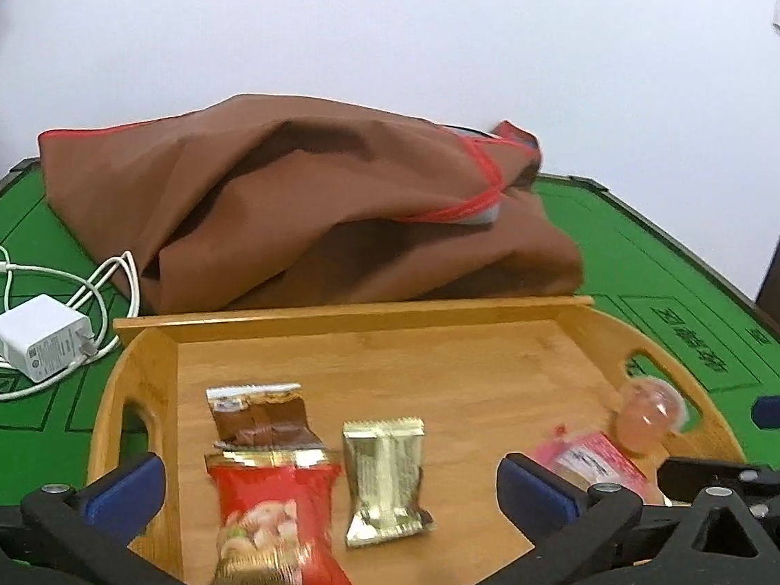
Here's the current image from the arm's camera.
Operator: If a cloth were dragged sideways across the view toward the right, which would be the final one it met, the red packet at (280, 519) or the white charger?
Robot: the red packet
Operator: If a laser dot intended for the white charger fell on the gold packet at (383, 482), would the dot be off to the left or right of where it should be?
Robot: right
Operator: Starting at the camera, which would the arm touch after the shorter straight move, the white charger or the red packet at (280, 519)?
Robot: the red packet
